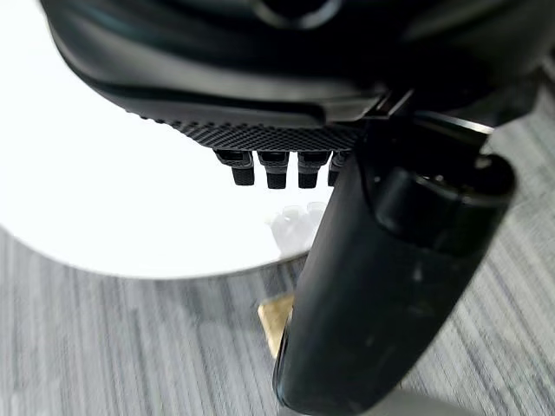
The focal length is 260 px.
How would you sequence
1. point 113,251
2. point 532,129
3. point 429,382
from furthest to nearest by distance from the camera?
point 532,129
point 429,382
point 113,251

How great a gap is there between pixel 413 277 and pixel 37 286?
39.35 inches

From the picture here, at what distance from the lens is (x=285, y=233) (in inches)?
10.07

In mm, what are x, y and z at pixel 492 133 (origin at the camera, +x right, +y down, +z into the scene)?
(510, -219, 668)

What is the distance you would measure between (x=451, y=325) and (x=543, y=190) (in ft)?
1.273

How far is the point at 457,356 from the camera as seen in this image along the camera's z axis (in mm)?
540

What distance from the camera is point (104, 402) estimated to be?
0.606m

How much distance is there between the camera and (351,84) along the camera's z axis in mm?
50

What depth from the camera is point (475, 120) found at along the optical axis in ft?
0.205

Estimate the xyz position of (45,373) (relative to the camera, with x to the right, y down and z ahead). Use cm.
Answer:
(-60.8, 37.9, 64.2)

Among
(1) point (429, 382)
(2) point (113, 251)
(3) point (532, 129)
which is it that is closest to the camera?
(2) point (113, 251)

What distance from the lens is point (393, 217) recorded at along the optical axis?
0.043m

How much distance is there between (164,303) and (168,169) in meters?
0.489

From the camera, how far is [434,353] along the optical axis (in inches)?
21.58

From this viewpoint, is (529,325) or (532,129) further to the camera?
(532,129)

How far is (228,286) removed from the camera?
25.91 inches

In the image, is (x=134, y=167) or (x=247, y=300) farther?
(x=247, y=300)

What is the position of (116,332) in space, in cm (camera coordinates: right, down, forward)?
(-43.3, 27.9, 65.5)

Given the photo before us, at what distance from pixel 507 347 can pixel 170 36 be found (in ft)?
2.402

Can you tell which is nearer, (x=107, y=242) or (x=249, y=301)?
(x=107, y=242)

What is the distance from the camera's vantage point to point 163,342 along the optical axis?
0.634 meters

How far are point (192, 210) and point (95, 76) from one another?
236 millimetres

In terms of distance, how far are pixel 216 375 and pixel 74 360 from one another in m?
0.368
